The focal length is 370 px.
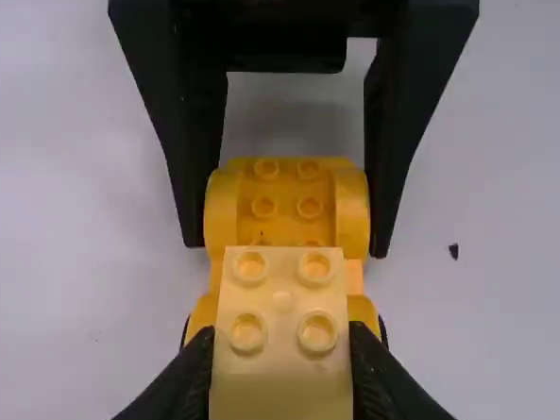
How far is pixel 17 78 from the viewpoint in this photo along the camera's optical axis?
0.638 ft

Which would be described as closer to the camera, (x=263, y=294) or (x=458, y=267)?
(x=263, y=294)

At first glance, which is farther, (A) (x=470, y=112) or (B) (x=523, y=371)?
(A) (x=470, y=112)

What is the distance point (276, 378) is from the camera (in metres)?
0.083

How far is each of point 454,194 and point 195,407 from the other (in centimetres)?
13.8

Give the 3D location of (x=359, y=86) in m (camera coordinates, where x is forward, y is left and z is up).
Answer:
(0.192, -0.041, 0.064)

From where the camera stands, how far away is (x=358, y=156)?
6.78 inches

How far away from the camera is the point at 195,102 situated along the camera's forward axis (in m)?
0.121

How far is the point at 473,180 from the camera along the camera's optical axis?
0.165 m

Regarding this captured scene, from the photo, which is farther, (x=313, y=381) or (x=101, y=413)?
(x=101, y=413)

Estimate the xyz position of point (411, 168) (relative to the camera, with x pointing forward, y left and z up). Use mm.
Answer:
(168, -60, 19)

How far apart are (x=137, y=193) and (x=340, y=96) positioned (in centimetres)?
10.9

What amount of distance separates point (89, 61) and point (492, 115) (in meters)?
0.214

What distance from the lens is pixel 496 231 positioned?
154 mm

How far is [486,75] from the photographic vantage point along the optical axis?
195 mm

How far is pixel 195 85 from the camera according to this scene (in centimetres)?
11.9

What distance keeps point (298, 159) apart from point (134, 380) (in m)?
0.099
